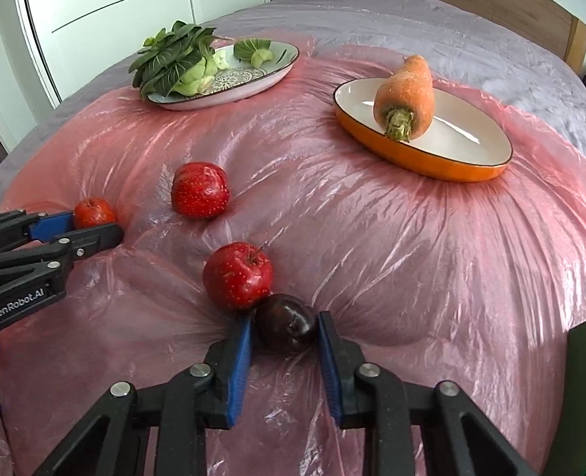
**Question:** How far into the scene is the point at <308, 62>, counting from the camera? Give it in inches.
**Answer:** 11.3in

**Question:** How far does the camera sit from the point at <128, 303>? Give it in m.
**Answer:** 0.118m

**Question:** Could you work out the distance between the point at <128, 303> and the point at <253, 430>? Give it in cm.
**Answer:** 8.9cm

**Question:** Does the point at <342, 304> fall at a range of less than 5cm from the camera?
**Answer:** no

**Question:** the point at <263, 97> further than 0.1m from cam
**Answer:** yes

